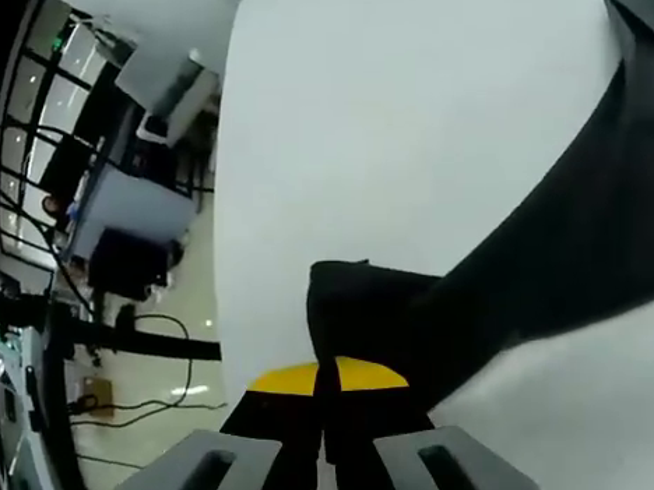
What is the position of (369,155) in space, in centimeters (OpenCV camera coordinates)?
(2.4, -5.0, 15.9)

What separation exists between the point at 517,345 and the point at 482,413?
3.0 centimetres

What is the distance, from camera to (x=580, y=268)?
3.08 inches

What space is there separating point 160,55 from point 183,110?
1.509 ft

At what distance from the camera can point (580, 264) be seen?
0.258 feet

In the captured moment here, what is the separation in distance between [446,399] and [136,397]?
2729 mm

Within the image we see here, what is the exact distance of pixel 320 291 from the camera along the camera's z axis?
0.136m

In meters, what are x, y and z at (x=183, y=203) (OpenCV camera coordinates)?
(-0.891, -0.252, 1.682)

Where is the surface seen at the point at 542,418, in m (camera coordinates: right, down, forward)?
(0.079, 0.065, 0.073)

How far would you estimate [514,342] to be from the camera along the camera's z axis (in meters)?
0.090

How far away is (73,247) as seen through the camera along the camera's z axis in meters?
1.594

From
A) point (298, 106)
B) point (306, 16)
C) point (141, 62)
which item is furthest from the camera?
point (141, 62)

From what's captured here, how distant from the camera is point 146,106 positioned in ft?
4.771

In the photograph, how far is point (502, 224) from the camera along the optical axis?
104 millimetres

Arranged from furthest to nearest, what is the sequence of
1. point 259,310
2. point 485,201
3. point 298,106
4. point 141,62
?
point 141,62, point 298,106, point 259,310, point 485,201

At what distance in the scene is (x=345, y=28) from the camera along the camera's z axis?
21.7 cm

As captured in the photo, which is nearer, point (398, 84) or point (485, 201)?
point (485, 201)

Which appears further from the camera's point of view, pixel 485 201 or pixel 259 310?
pixel 259 310

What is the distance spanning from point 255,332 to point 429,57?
204mm

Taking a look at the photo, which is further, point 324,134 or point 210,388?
point 210,388

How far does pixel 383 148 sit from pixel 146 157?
1.773 m

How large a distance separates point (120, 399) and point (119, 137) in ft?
8.094

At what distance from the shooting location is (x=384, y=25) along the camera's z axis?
187 millimetres
